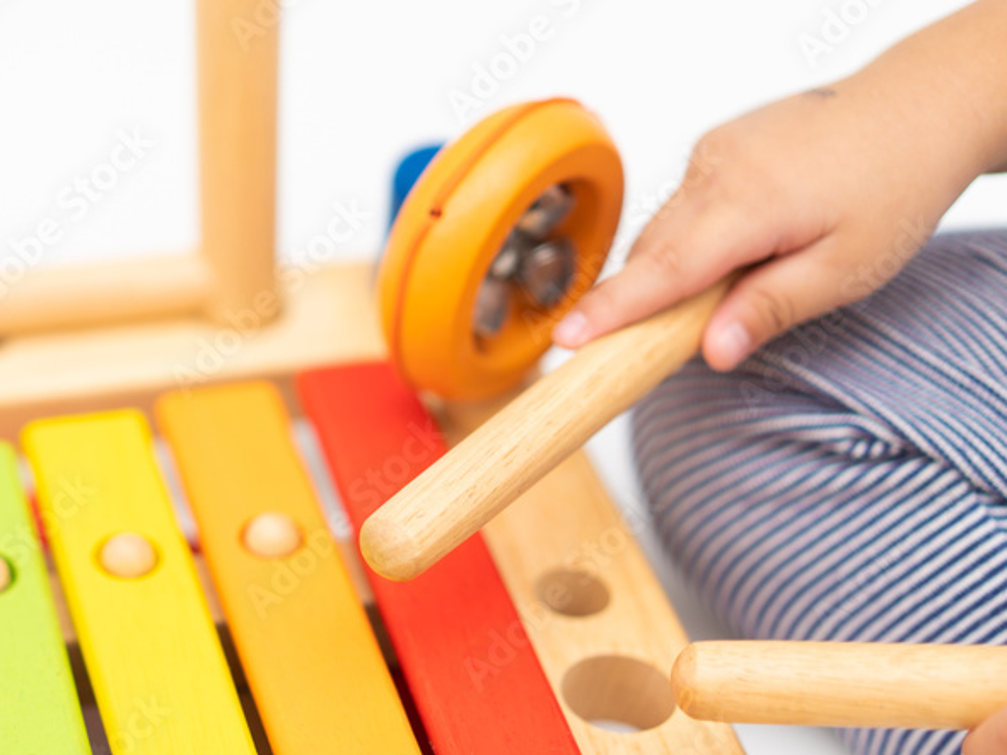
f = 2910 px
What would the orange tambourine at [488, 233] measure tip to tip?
6 cm
